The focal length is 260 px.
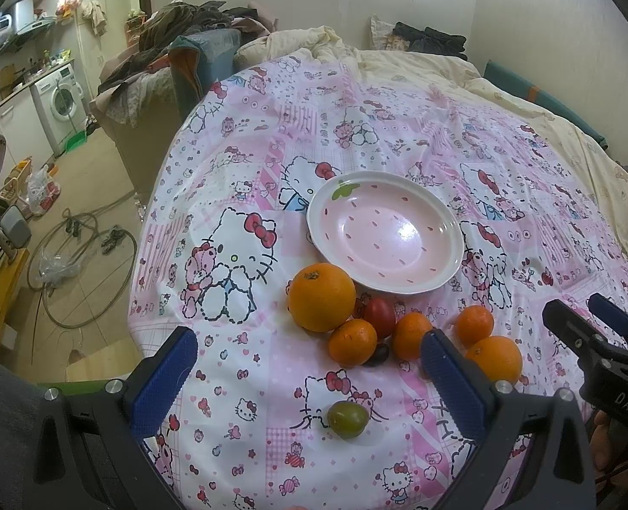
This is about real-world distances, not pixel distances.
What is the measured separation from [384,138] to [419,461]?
0.518 metres

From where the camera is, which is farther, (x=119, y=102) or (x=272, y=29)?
(x=272, y=29)

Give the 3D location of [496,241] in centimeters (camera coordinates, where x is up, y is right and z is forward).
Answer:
(1.9, 26.7, 31.9)

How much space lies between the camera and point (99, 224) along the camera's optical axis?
3.034 feet

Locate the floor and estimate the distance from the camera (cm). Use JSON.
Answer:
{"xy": [99, 283], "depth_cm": 75.9}

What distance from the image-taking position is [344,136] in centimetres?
45.1

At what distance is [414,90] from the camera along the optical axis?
2.307 feet

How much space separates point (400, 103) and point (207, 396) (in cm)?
73.8

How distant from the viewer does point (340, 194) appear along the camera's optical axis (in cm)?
34.8

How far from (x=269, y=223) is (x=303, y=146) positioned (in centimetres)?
19.0

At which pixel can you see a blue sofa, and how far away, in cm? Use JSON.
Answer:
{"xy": [203, 60], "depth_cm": 36.5}

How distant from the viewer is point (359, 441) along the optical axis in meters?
0.170

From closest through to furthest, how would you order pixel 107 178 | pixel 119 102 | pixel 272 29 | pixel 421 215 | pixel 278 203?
1. pixel 278 203
2. pixel 421 215
3. pixel 119 102
4. pixel 272 29
5. pixel 107 178

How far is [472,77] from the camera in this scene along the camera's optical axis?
93.2cm

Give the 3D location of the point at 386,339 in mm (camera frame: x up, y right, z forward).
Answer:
(-79, 69, 234)

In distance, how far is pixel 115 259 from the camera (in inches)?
32.41

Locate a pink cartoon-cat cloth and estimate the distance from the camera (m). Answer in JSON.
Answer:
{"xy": [263, 429], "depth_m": 0.169}

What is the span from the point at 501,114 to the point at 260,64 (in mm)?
854

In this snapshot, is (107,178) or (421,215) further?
(107,178)

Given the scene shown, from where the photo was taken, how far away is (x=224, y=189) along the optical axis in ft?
1.045

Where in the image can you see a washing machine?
(64, 102)
